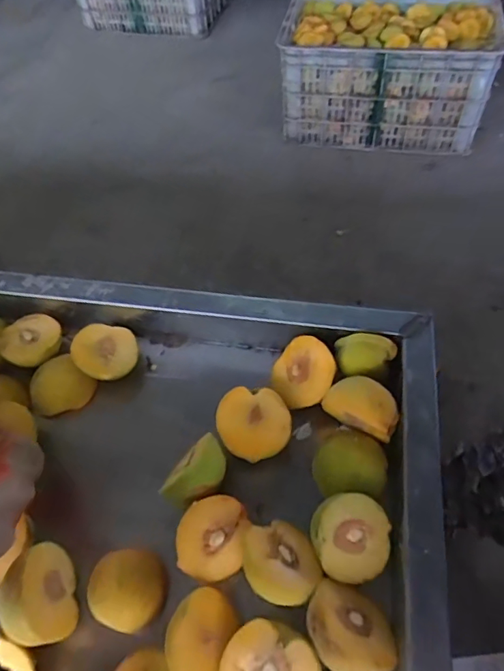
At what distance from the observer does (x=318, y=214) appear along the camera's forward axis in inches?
46.85

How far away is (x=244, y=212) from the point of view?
3.999 feet

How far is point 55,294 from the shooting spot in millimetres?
481

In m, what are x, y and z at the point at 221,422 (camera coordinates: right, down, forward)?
(-0.025, 0.072, 0.402)

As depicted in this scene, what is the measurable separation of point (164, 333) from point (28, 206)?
1124 mm

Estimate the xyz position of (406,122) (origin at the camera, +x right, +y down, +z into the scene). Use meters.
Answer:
(0.393, -0.543, 1.184)

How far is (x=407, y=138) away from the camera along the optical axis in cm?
122.0

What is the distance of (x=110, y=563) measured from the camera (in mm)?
366

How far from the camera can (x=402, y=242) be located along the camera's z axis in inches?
43.43

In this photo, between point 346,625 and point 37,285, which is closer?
point 346,625

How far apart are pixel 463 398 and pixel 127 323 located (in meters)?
0.643

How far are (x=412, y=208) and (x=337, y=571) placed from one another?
3.262 feet

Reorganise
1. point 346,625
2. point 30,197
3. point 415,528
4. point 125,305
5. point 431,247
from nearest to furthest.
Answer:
point 346,625 → point 415,528 → point 125,305 → point 431,247 → point 30,197

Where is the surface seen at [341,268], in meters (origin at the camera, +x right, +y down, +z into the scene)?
(0.207, -0.156, 1.101)

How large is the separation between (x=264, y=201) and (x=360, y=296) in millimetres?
361

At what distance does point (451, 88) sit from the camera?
1077 mm

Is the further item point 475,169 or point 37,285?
point 475,169

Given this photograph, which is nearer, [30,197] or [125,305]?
[125,305]

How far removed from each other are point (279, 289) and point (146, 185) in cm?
51.1

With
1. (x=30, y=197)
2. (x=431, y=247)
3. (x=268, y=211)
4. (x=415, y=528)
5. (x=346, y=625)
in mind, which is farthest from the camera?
(x=30, y=197)

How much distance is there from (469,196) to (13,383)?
110.3 cm

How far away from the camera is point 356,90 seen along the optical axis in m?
1.163

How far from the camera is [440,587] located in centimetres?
32.7
